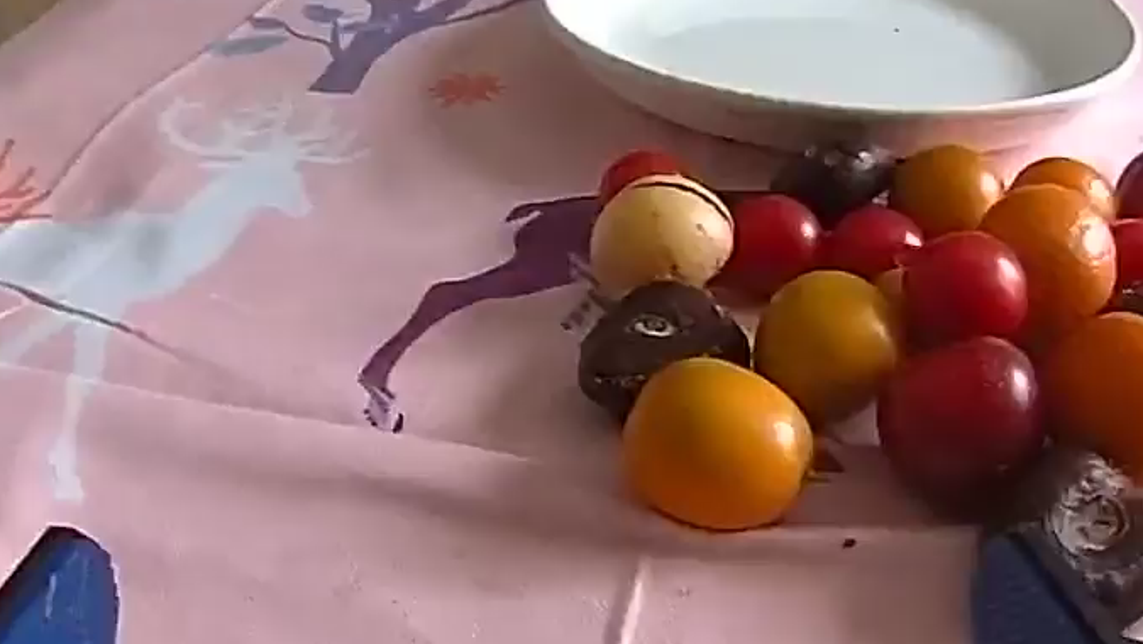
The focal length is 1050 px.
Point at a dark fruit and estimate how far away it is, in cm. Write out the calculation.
Location: (661, 321)
Opposite edges: (578, 378), (723, 313)
Size in pixels = √((723 - 578)² + (378 - 313)²) = 159 px
Physical size ≈ 4.0 cm
Distance = focal length × physical size / size in pixels = 1050 × 4.0 / 159 = 26.4 cm
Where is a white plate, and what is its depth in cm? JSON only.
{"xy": [756, 31], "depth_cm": 46.8}
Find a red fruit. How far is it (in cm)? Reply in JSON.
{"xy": [962, 290], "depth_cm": 23.1}
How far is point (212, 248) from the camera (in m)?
0.345
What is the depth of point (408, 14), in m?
0.535
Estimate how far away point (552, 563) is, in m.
0.219
